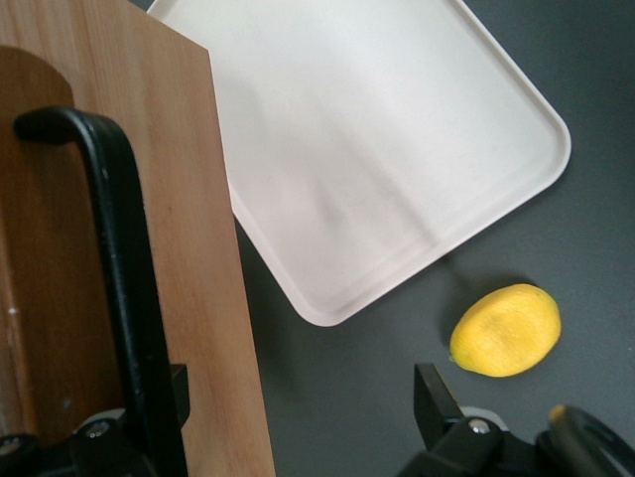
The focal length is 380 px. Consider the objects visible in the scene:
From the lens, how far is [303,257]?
373 mm

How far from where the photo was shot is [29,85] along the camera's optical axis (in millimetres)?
125

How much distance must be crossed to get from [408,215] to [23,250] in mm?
274

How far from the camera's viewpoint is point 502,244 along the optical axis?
30.7 cm

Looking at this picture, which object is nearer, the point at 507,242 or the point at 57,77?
the point at 57,77

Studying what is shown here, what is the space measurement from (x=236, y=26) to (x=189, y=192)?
264 millimetres

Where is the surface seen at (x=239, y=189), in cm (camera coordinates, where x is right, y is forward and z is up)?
(-8.5, 39.2, 5.1)

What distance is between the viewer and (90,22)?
0.151 meters

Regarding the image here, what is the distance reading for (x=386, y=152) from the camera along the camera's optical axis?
0.334m

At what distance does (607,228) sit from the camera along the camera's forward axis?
28.0 cm

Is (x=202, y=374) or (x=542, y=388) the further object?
(x=542, y=388)

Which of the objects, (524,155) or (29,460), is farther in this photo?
(524,155)

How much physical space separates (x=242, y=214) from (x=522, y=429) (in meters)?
0.318

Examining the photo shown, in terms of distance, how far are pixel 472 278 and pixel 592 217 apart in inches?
3.85

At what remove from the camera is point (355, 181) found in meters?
0.347

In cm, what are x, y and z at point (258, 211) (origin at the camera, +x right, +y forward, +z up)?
(-6.4, 38.6, 2.8)

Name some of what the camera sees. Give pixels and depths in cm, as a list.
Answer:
- handle (114, 248): 10.1 cm

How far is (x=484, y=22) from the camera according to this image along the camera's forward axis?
0.976 feet
